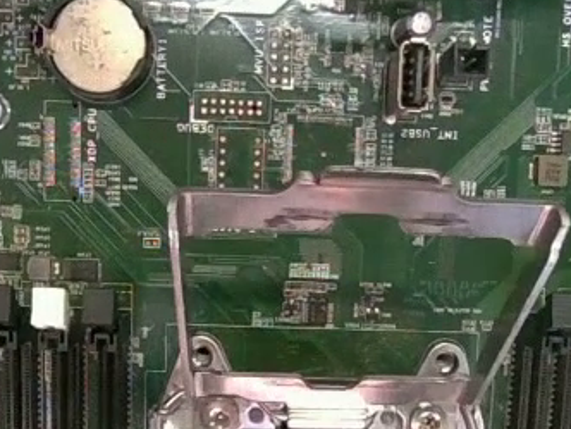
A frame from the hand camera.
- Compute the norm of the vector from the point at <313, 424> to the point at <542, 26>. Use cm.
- About 10 centimetres, straight-line.
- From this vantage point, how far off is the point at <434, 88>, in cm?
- I'd estimate 16 centimetres.
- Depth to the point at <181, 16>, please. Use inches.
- It's about 6 inches away.
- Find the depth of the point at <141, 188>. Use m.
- Roughly 0.15 metres.
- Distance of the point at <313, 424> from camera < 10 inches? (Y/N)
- Y
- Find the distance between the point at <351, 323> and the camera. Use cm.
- About 15 centimetres.
